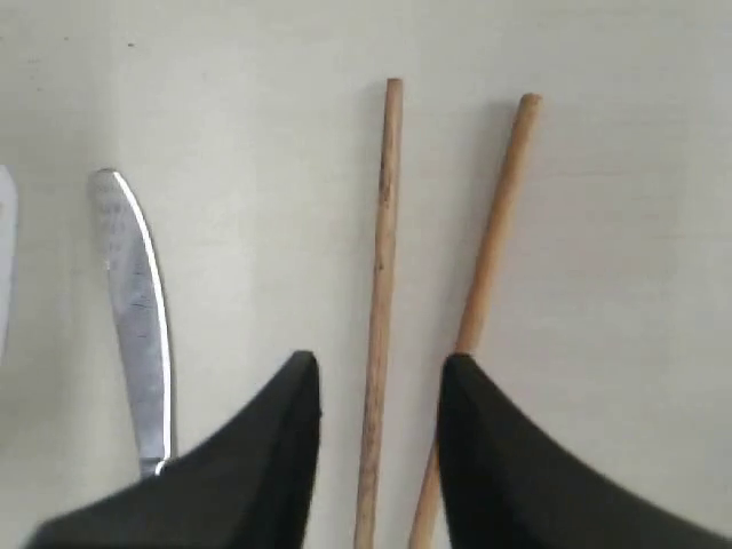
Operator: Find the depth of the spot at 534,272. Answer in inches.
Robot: Somewhere near 7.6 in.
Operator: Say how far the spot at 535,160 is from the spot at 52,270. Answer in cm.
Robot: 16.8 cm
